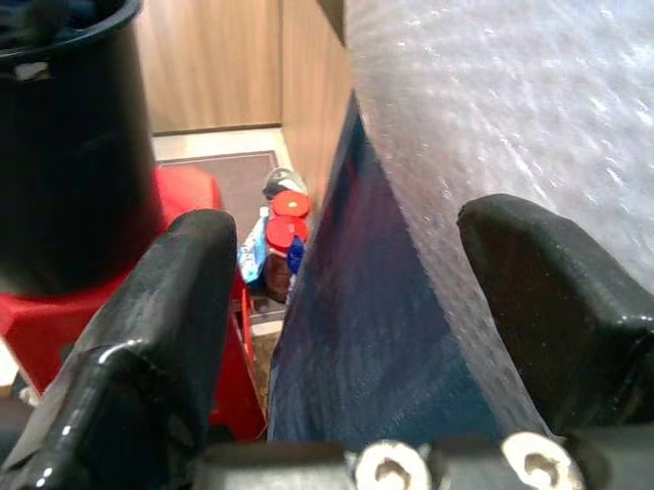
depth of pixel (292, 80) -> 109.3 cm
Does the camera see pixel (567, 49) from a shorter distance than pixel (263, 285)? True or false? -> true
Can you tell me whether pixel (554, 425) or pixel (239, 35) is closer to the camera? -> pixel (554, 425)
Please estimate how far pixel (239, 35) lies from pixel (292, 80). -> 22.5 cm
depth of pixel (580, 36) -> 8.5 cm
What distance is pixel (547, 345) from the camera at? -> 7.0 cm
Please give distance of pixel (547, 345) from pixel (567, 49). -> 6.3 cm
